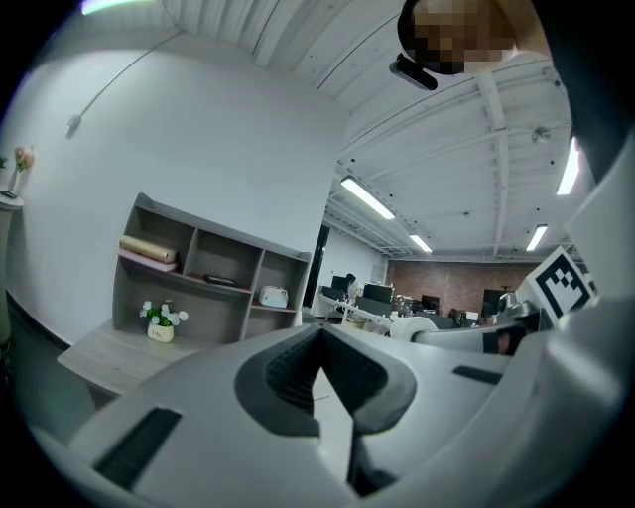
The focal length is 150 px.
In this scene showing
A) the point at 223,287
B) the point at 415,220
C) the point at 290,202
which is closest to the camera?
the point at 223,287

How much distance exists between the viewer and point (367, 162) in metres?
1.782

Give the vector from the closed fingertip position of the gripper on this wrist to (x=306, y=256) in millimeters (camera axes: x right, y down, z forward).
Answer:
(-70, -37, 706)

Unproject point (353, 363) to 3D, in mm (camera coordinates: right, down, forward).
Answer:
(21, 64, 73)

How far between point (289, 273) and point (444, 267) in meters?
4.951

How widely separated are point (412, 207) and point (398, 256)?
290.4cm

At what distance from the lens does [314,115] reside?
92.4 cm

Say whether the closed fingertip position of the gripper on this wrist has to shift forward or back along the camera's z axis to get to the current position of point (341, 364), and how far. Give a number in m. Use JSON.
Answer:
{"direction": "back", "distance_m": 0.028}

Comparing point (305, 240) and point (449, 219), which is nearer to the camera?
point (305, 240)

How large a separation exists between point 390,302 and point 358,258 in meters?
2.399

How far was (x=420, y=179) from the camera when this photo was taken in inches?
68.73

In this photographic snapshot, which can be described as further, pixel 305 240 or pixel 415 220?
pixel 415 220

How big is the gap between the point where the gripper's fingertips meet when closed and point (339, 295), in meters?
3.276

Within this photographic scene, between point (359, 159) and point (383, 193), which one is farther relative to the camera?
point (383, 193)

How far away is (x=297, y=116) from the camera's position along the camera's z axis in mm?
844

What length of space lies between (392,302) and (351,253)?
2303mm

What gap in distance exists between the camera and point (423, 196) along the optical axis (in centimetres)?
207.5

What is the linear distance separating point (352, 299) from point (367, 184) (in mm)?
2271

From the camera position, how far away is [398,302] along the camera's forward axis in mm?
2212

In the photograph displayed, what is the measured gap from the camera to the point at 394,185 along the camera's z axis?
2.065 m

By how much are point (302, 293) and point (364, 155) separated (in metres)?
1.877

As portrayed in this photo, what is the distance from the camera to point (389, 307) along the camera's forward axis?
2.169 metres

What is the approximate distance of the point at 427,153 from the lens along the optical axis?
1291 mm

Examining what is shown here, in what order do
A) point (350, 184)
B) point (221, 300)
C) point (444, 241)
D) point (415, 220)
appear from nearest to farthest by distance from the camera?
point (221, 300), point (350, 184), point (415, 220), point (444, 241)

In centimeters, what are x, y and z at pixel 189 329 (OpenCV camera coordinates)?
(-62.3, 37.2, 54.0)

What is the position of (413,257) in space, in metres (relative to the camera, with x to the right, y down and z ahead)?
(3.195, 0.131, 4.453)

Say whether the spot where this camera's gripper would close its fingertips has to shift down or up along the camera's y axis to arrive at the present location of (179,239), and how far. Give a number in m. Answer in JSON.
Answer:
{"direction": "up", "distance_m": 0.116}
